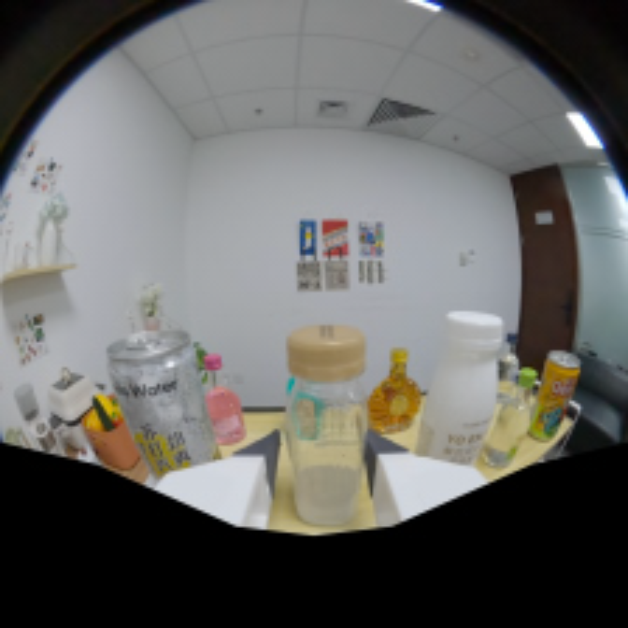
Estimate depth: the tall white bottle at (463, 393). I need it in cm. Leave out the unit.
11.8

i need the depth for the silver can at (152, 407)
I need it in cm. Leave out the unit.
9.2

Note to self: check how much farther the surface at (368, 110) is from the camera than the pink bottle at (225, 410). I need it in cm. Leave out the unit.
116.9

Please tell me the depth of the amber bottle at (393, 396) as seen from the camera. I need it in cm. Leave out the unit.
23.8

